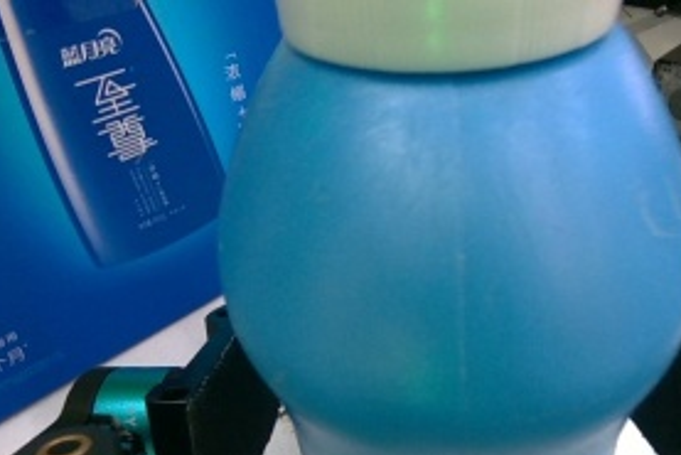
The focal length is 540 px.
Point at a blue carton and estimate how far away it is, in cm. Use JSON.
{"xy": [60, 104], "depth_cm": 18.6}
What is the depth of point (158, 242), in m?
0.237
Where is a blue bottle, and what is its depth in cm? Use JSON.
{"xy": [114, 116], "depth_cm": 19.9}
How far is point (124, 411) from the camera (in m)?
0.078
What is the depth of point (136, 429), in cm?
7.8
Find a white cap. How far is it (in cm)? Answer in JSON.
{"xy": [389, 35], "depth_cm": 4.8}
